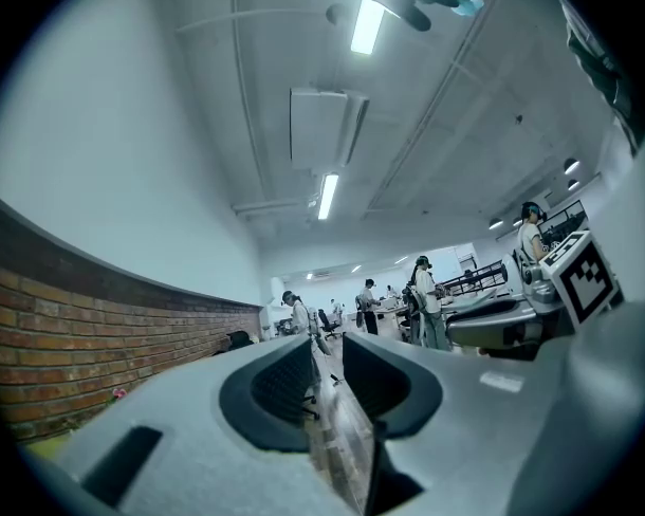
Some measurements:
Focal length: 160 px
Input: Quick one: the surface at (198, 315) or the surface at (307, 192), which is farther out from the camera? Answer in JSON.
Output: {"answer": "surface at (307, 192)"}
Input: Quick one: the surface at (291, 298) or the surface at (436, 196), which is farther out from the camera? Answer in JSON.
Output: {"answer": "surface at (436, 196)"}
Input: Quick one: the surface at (255, 136) or the surface at (269, 196), which is farther out from the camera? Answer in JSON.
Output: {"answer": "surface at (269, 196)"}
Input: What distance separates the surface at (192, 255) from the camera (m)? Answer in JSON.
Output: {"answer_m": 1.08}
Input: Distance from the surface at (436, 196) to the surface at (198, 315) (m)? Answer in JSON.
Output: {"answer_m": 5.55}
